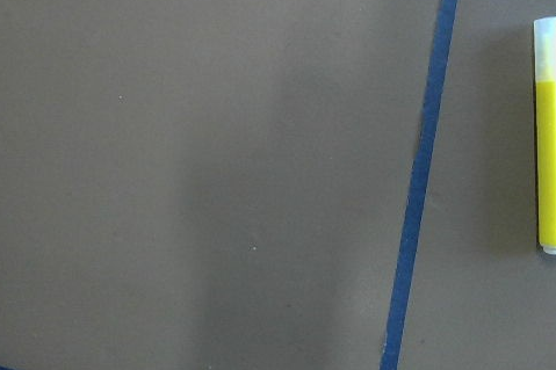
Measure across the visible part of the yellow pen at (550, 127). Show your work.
True size ≈ 13.3 cm
Edge pixels: (548, 18), (554, 254)
Apparent size = √((554 - 548)² + (254 - 18)²) = 236 px
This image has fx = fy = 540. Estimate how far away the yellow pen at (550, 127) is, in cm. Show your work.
Distance from the camera = focal length × true size / apparent size = 540 × 13.3 / 236 = 30.4 cm
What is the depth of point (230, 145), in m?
0.34
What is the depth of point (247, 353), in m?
0.34
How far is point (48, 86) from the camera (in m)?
0.36
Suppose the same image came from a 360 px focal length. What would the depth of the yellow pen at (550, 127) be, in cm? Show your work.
Distance from the camera = focal length × true size / apparent size = 360 × 13.3 / 236 = 20.3 cm
